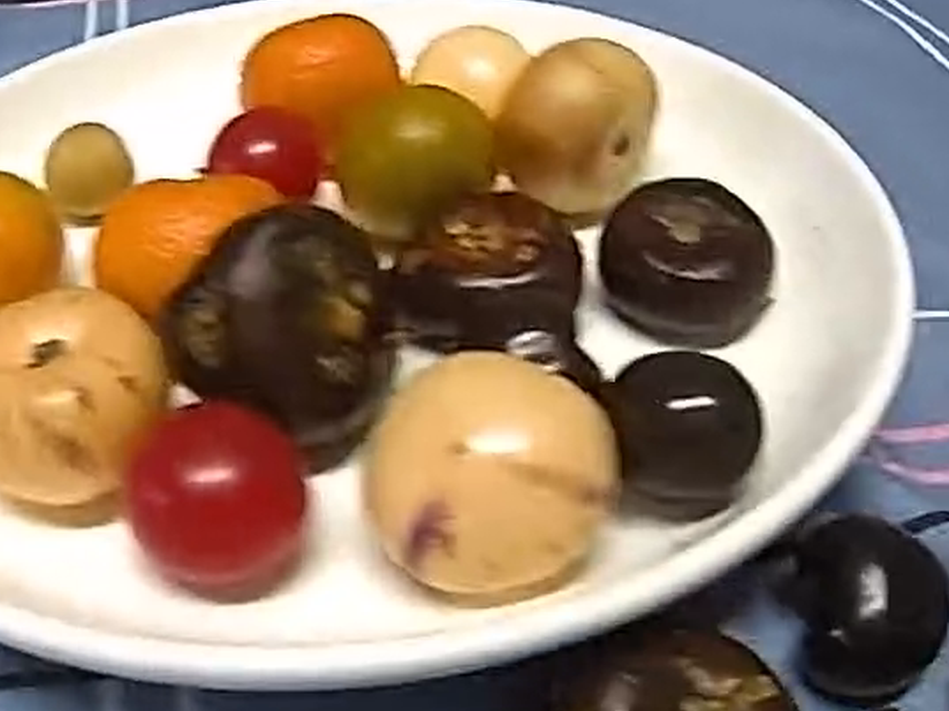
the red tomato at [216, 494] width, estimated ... 30 mm.
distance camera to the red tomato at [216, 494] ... 175 mm.
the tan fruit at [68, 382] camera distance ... 187 mm.
